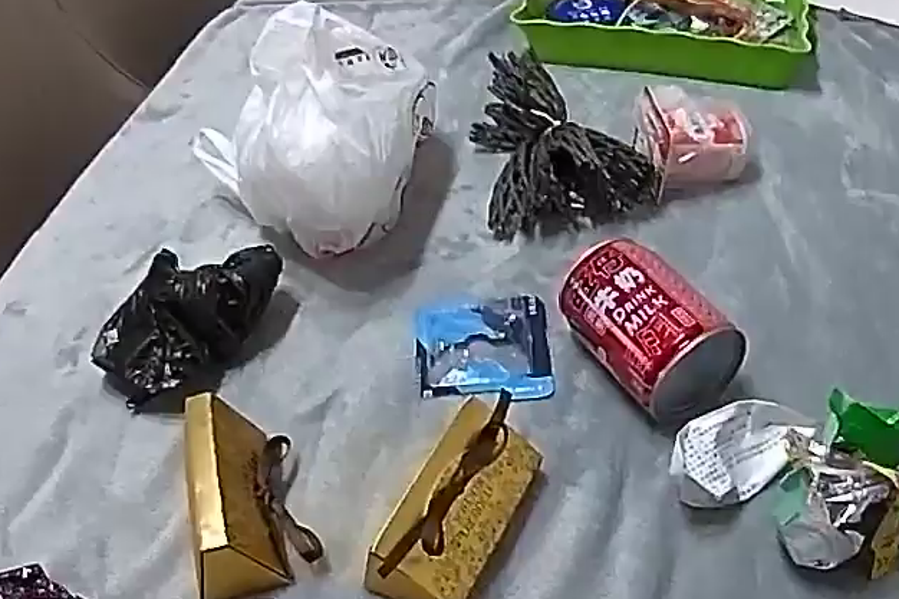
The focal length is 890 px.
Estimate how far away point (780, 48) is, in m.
0.650
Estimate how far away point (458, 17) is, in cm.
77.1
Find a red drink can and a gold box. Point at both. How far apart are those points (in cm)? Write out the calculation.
Red drink can: at (664, 342), depth: about 43.5 cm
Gold box: at (448, 525), depth: about 39.7 cm
Offset across the image: about 13.2 cm
Depth offset = 43.5 - 39.7 = 3.8 cm
Straight-line distance = sqrt(offset across the image^2 + depth offset^2) = sqrt(13.2^2 + 3.8^2) = 13.7 cm
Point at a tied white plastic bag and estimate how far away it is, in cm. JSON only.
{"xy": [338, 109], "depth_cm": 46.3}
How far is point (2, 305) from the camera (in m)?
0.548
